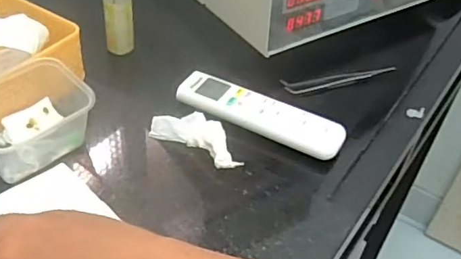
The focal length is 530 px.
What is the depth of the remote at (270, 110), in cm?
55.2
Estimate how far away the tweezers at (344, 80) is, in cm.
62.1
